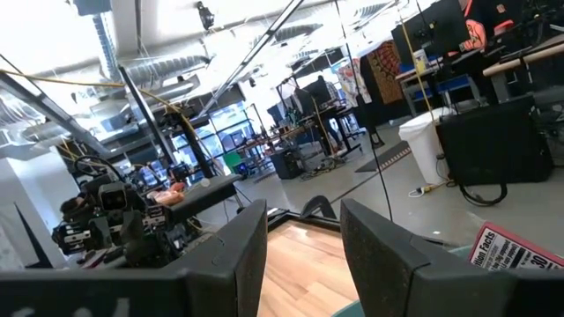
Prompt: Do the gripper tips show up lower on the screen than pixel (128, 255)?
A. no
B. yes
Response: A

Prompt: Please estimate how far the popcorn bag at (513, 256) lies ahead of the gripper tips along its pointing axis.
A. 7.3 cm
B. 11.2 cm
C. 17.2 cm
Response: A

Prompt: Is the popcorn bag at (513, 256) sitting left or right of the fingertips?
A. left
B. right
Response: B

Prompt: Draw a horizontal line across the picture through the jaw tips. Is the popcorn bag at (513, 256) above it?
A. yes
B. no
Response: B

